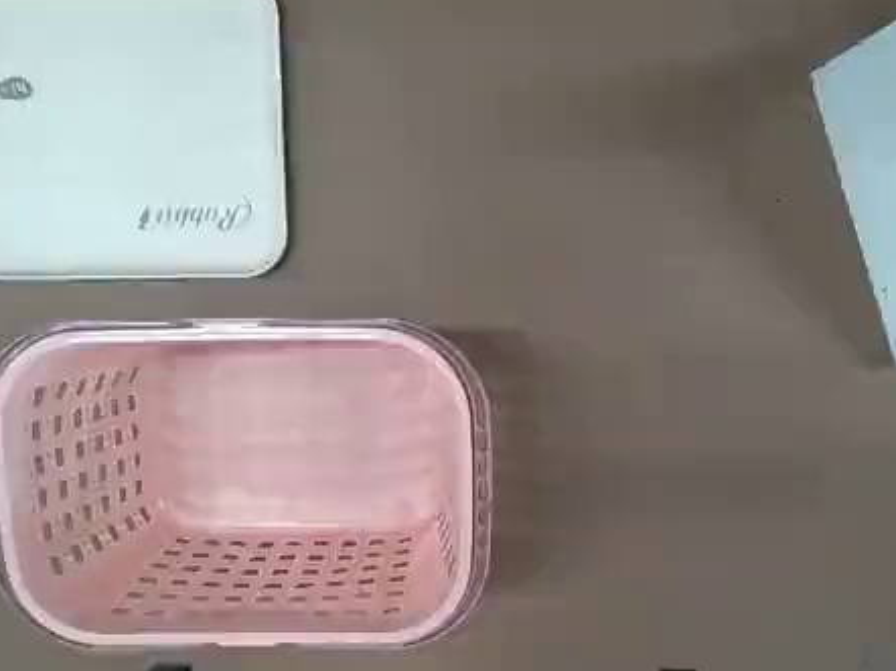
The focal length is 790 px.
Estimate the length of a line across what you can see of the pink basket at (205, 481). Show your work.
True size ≈ 19.8 cm
Opposite edges: (235, 323), (235, 645)
Size in the image = 645 - 323 = 322 px
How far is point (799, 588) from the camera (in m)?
0.657
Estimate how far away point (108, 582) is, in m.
0.533
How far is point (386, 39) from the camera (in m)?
0.582
